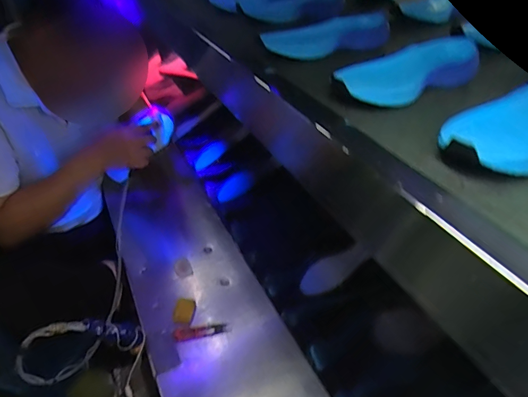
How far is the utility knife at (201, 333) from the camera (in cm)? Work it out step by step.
Edge pixels: (173, 335), (230, 328)
Physical size parallel to the image plane ≈ 10.2 cm
Apparent size = √((230 − 173)² + (335 − 328)²) = 57 px
Focal length ≈ 420 px
Distance from the camera = focal length × physical size / apparent size = 420 × 10.2 / 57 = 75.2 cm
